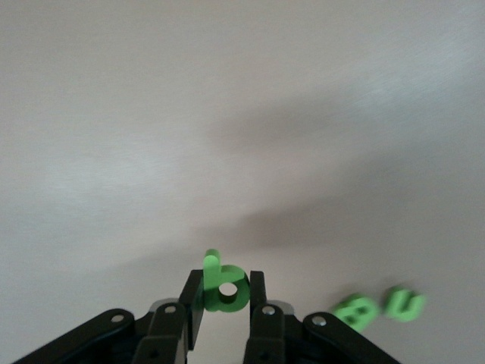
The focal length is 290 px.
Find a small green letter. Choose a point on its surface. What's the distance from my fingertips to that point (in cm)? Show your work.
Where the fingertips would meet: at (226, 296), depth ~ 16.4 cm
Small green letter: at (216, 274), depth ~ 15.1 cm
Forward = object depth - fingertip depth = 15.1 - 16.4 = -1.3 cm
Right of the fingertips ~ -0.4 cm
Down from the fingertips ~ -1.6 cm
Straight-line distance = sqrt(forward**2 + right**2 + down**2) = sqrt((-1.3)**2 + (-0.4)**2 + (-1.6)**2) = 2.1 cm
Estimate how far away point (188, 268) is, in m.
0.23
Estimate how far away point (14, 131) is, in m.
0.21
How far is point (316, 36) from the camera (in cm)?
21.1
